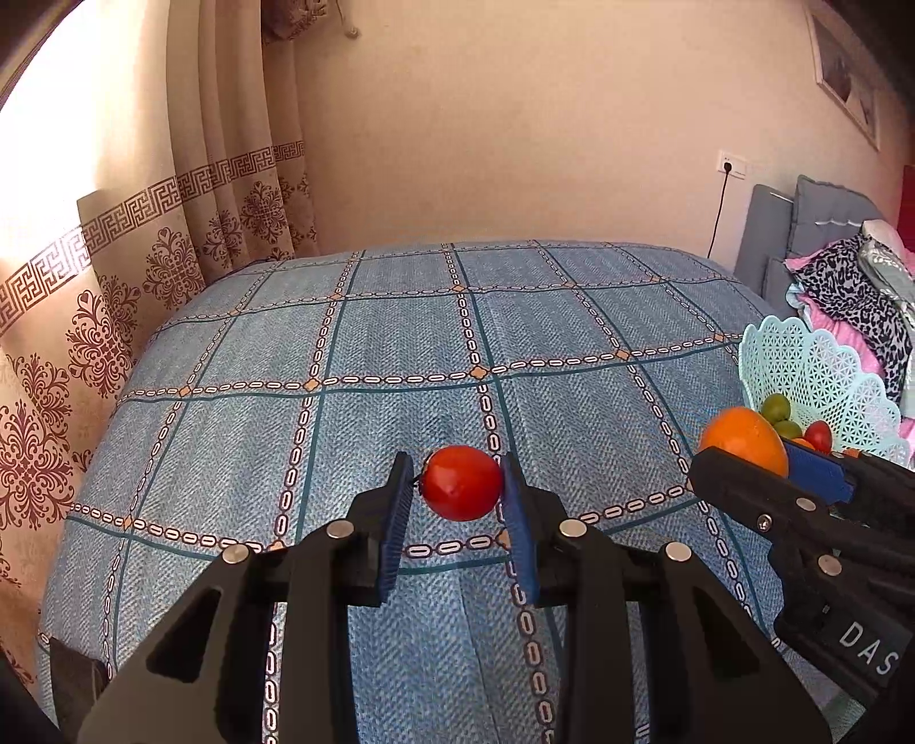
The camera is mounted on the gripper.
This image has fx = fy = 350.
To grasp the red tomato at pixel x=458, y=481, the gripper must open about 2.6 centimetres.
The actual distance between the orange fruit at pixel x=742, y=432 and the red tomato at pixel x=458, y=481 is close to 10.0 centimetres.
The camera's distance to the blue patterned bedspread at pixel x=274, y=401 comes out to 24.0 centimetres.
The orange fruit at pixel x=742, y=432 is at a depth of 9.0 centimetres.
